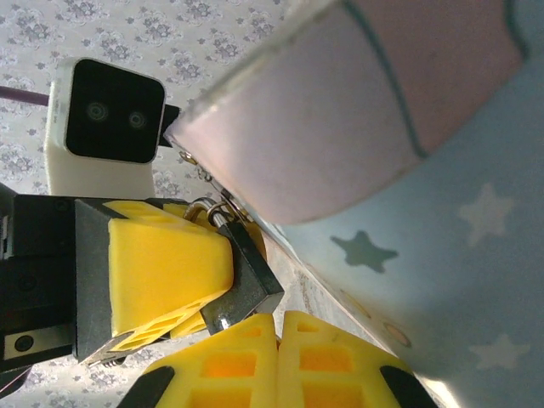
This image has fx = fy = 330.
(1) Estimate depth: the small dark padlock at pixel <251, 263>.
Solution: 4 inches
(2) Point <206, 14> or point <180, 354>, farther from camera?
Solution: Point <206, 14>
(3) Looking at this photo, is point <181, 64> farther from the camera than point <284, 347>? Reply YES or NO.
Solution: YES
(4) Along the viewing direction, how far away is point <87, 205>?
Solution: 5 inches
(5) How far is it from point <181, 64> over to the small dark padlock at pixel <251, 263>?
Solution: 25 inches
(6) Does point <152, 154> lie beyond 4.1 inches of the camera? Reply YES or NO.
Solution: YES
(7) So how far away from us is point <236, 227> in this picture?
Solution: 4 inches
